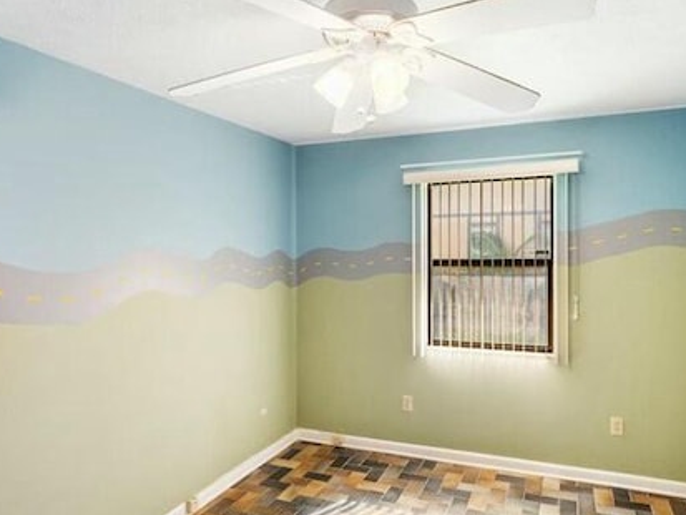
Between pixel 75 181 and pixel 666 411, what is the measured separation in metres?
3.56

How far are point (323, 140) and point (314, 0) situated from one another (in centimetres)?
221

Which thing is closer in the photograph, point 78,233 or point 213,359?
point 78,233

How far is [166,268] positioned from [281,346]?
1346mm

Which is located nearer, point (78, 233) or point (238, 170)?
point (78, 233)

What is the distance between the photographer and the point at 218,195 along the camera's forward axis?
342 centimetres

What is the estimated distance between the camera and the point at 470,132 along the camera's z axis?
3.66m

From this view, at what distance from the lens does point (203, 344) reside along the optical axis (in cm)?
330

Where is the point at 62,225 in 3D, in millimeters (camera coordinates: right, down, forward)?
(-1254, -144, 2455)

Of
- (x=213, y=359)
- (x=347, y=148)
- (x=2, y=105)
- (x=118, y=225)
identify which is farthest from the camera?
(x=347, y=148)

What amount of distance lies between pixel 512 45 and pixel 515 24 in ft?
3.06

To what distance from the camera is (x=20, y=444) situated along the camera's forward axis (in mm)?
2274

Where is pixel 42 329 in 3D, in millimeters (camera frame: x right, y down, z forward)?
(-1293, 314, 2363)

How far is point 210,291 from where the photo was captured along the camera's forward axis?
3351mm

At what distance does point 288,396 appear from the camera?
13.7 ft

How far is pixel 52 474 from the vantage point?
2400mm

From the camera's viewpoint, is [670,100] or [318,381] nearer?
[670,100]

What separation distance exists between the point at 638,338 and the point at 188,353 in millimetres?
2783

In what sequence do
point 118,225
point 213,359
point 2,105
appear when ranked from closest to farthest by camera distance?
point 2,105 → point 118,225 → point 213,359

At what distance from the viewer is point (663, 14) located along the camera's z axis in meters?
1.89

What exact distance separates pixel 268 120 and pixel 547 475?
3.00m

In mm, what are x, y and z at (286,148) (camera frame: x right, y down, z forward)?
(-430, -846, 4155)

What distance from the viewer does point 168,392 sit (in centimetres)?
303
